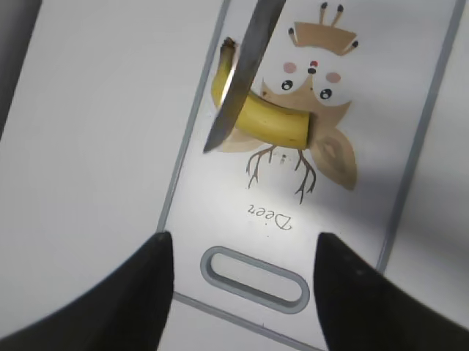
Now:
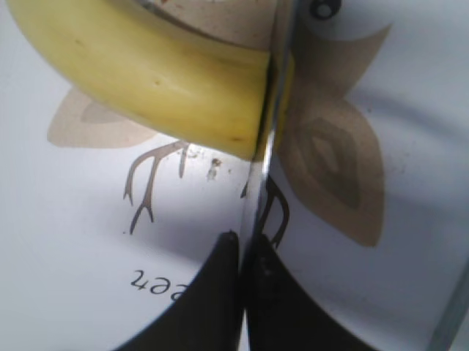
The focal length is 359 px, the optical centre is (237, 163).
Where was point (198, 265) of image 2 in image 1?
[277, 201]
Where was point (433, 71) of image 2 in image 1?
[370, 116]
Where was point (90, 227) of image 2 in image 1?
[232, 185]
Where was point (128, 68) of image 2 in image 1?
[256, 117]
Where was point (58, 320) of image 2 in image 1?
[215, 230]
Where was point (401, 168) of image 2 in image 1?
[362, 155]
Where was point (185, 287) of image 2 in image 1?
[271, 212]
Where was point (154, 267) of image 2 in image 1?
[258, 203]
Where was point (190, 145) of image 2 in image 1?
[273, 149]
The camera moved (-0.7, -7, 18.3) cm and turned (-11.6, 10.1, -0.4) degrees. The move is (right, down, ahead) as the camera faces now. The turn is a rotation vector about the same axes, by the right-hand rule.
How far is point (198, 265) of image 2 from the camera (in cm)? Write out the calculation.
Match in image 1: (277, 201)
Lens distortion: small
Without the rotation = (277, 201) rotated by (11.6, -10.1, 0.4) degrees = (213, 128)
Shift in y = 128 − 265 = -137 px
Pixels from centre = 128 − 163 = -35 px
Depth = (focal length × move down − pixels from centre × move ahead) / shift = (359 × (-7) − (-35) × 18.3) / (-137) = (-2513 − (-640.5)) / (-137) = -1872.5 / (-137) = 13.7 cm
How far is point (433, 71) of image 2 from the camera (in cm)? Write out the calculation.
Match in image 1: (370, 116)
Lens distortion: small
Without the rotation = (370, 116) rotated by (11.6, -10.1, 0.4) degrees = (307, 44)
Shift in x = 307 − 433 = -126 px
Pixels from centre = 307 − 237 = 70 px
Depth = (focal length × move right − pixels from centre × move ahead) / shift = (359 × (-0.7) − 70 × 18.3) / (-126) = (-251.3 − 1281) / (-126) = -1532.3 / (-126) = 12.2 cm
